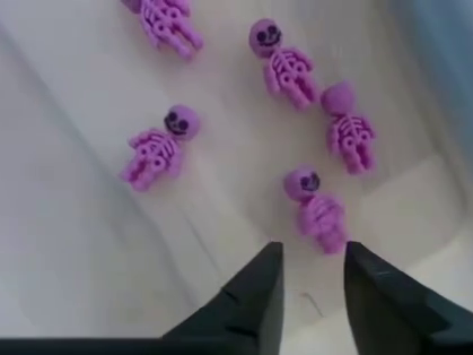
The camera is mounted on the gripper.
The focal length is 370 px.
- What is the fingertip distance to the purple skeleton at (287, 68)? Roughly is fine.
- Around 3 inches
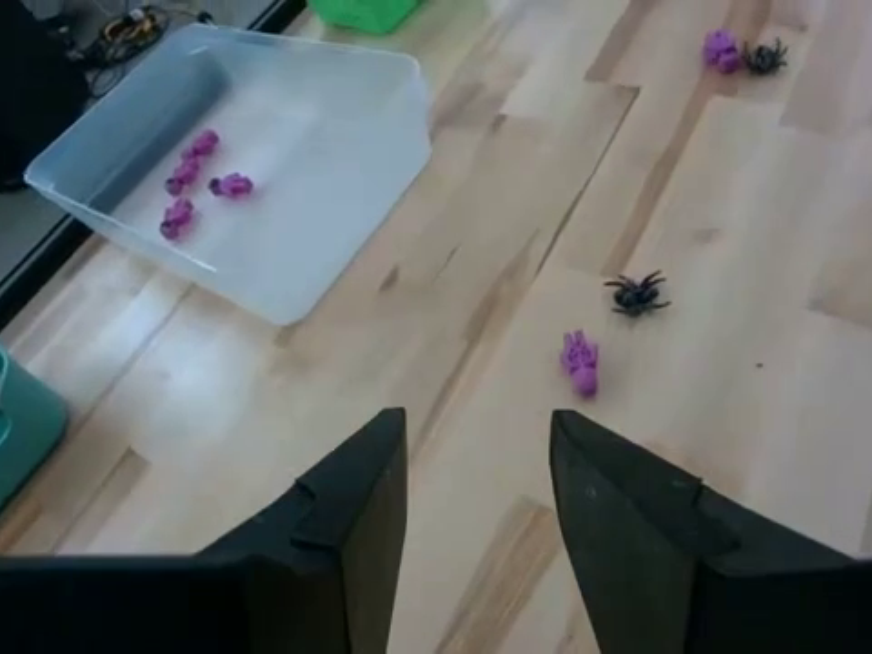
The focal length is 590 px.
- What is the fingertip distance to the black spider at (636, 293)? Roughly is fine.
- Around 9 inches
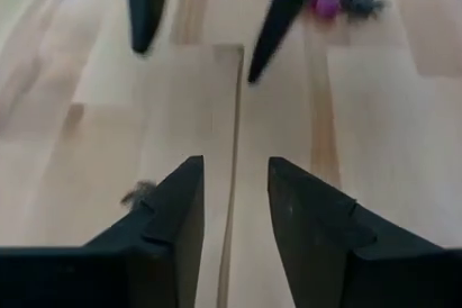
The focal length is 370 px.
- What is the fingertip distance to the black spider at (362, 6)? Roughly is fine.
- Around 6 inches
